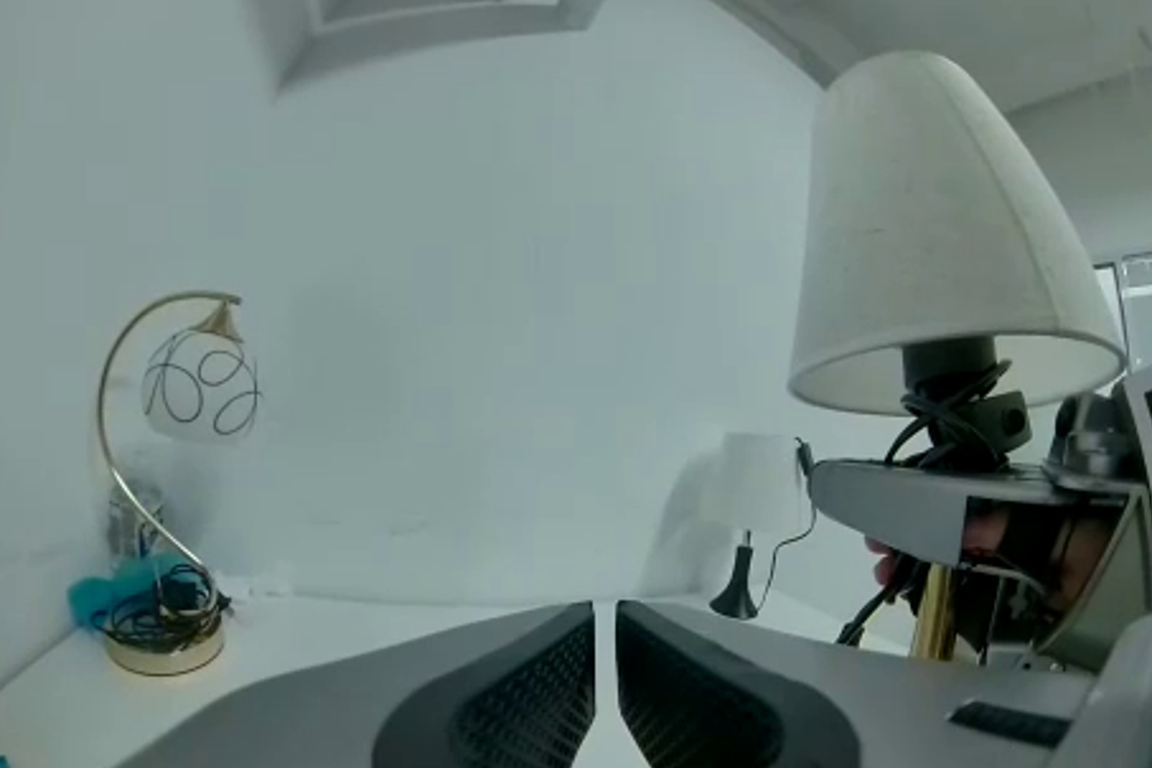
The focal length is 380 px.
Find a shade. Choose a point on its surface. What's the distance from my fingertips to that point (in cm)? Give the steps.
Where the fingertips would meet: at (639, 585), depth ≈ 11.0 cm
Shade: at (754, 489), depth ≈ 66.8 cm
Forward = object depth - fingertip depth = 66.8 - 11.0 = 55.8 cm
Right of the fingertips ≈ 24.8 cm
Down from the fingertips ≈ 9.4 cm
Straight-line distance = √(forward² + right² + down²) = √(55.8² + 24.8² + 9.4²) = 61.8 cm
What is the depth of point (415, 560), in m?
0.584
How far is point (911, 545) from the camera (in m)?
0.117
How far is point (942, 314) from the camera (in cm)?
9.8
